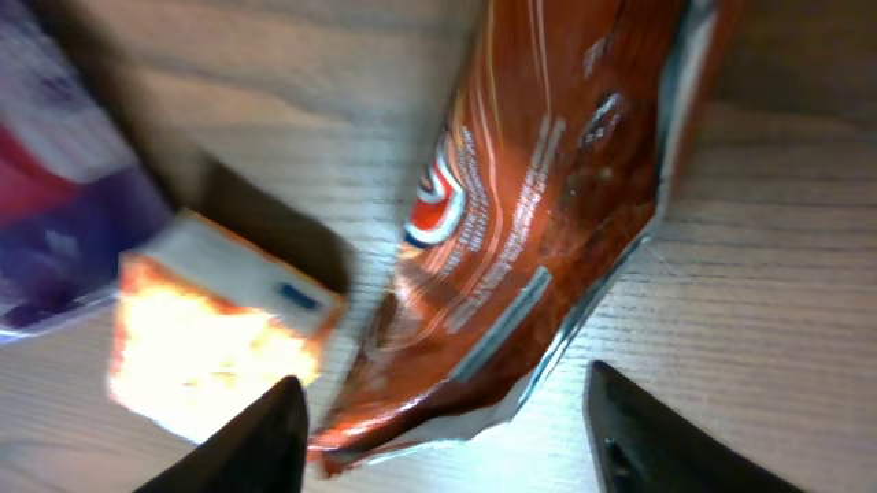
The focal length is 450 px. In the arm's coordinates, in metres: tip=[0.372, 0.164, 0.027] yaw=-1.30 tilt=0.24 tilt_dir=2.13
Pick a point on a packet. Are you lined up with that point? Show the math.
Packet: at (543, 192)
Where the gripper would land: (446, 368)
Error right in the image ≈ 0.018 m
Error up in the image ≈ 0.041 m
Image right, in the arm's axes = (cos(yaw), sin(yaw)) = (cos(-1.30), sin(-1.30)) = (0.267, -0.964)
Image up, in the arm's axes = (-sin(yaw), cos(yaw)) = (0.964, 0.267)
Move = error right × image right + error up × image up = 0.018 × (0.267, -0.964) + 0.041 × (0.964, 0.267) = (0.044, -0.006) m
Goal = tip + move = (0.372, 0.164) + (0.044, -0.006) = (0.416, 0.158) m
Distance to move = √(0.044² + (-0.006)²) = 0.044 m
Lined up (within 0.02 m)? 0.044 ≥ 0.02, so no
